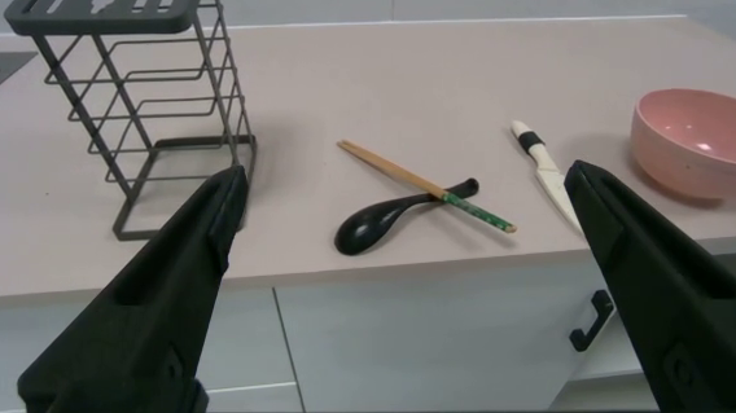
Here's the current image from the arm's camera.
From the camera's viewpoint, the farther of the point at 472,394 and the point at 113,202 is the point at 472,394.
The point at 635,312 appears at a camera distance of 10 centimeters.
The camera sees the point at 270,386 at a depth of 52 centimeters.
The camera is separated from the point at 131,242 by 39 centimeters.
In camera coordinates, the point at 512,218 has a depth of 41 centimeters.
The image puts the point at 25,269 at a depth of 37 centimeters.
